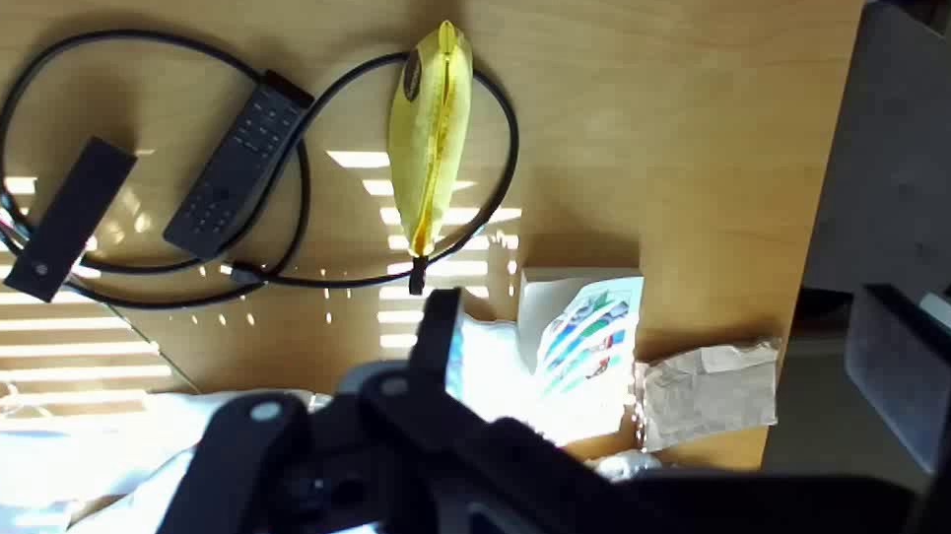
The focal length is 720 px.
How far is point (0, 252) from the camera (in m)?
0.643
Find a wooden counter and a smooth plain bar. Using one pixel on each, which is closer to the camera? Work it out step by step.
Wooden counter: at (679, 39), depth: about 67.4 cm
Smooth plain bar: at (71, 220), depth: about 59.8 cm
Depths: 59.8 < 67.4
Closer to the camera: smooth plain bar
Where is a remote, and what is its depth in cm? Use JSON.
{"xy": [234, 169], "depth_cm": 62.5}
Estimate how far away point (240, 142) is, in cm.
61.6
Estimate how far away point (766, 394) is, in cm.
83.4
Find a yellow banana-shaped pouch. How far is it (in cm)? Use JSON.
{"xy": [432, 139], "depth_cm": 60.3}
